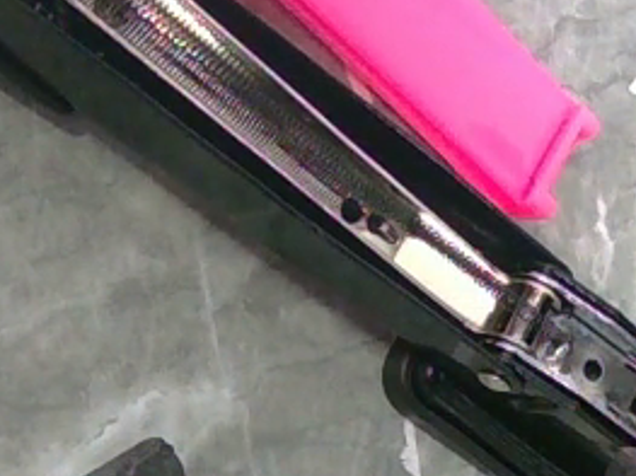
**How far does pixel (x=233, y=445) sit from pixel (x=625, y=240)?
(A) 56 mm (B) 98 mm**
B

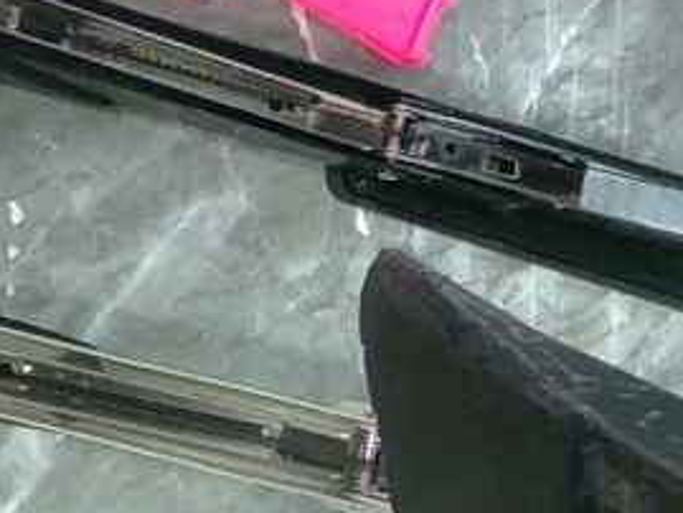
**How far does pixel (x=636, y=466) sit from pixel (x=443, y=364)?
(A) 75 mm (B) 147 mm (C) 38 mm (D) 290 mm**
C

